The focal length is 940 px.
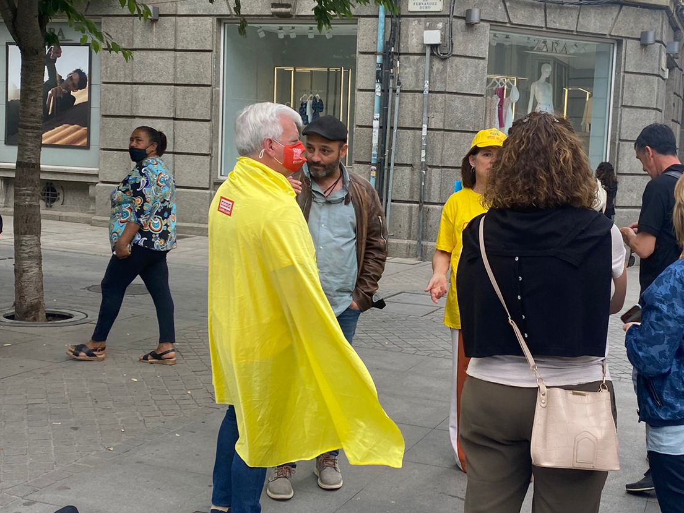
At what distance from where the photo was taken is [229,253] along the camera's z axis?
11.8ft

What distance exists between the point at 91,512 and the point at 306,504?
946 mm

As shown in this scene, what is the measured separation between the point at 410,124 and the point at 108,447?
1009cm

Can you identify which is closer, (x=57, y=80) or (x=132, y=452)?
(x=132, y=452)

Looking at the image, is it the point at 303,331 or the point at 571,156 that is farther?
the point at 303,331

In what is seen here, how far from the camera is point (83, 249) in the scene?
13.8 meters

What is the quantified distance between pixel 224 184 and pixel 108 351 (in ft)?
13.3

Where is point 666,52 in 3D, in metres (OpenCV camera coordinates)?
(5.67, -3.56, 15.89)

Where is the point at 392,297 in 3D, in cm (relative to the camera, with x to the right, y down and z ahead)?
(58, 47, 1078)

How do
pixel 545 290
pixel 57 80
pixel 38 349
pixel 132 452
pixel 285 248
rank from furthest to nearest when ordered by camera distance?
pixel 57 80, pixel 38 349, pixel 132 452, pixel 285 248, pixel 545 290

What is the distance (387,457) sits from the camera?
3594 mm

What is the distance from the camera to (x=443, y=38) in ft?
46.3

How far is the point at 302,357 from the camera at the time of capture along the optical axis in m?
3.63

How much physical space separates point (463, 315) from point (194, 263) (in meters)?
10.1

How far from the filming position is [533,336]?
2669 millimetres

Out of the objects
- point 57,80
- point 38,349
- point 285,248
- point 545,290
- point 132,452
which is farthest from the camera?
point 57,80

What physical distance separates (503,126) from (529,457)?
12.9 m

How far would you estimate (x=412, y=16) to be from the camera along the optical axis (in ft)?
46.9

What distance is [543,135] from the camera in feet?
8.93

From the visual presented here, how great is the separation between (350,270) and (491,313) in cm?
200

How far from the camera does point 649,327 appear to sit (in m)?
2.72

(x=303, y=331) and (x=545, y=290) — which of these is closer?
(x=545, y=290)

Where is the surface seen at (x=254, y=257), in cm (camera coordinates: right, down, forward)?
(-32, 0, 353)
